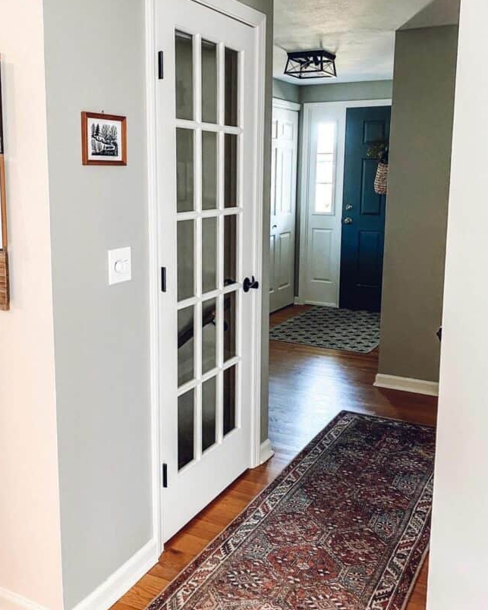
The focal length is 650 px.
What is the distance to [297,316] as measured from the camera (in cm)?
667

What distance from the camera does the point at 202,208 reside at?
259cm

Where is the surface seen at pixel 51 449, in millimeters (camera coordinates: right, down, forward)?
(-576, 431, 1939)

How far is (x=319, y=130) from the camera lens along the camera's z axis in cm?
682

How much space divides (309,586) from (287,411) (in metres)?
1.70

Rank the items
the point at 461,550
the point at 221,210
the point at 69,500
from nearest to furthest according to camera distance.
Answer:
the point at 461,550 < the point at 69,500 < the point at 221,210

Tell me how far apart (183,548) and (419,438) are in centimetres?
163

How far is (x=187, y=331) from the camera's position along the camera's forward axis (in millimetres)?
2585

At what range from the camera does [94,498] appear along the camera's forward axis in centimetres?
211

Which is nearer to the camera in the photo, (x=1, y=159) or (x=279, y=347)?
(x=1, y=159)

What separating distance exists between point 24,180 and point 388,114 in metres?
5.19

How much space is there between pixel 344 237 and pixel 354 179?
0.61m

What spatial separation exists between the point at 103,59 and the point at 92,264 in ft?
2.05

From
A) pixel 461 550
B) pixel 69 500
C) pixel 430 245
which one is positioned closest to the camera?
pixel 461 550

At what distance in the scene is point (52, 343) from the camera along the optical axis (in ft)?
6.13

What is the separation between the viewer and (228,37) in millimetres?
2618

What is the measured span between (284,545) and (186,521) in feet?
1.36

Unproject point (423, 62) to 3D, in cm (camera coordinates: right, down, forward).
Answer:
(112, -152, 401)

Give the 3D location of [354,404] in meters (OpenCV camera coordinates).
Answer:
(0.70, 0.63, 4.14)

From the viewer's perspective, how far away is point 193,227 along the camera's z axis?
2.54 metres

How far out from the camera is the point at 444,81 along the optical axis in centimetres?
396

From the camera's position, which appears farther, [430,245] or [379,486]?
[430,245]

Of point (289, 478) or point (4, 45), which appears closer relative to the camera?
point (4, 45)
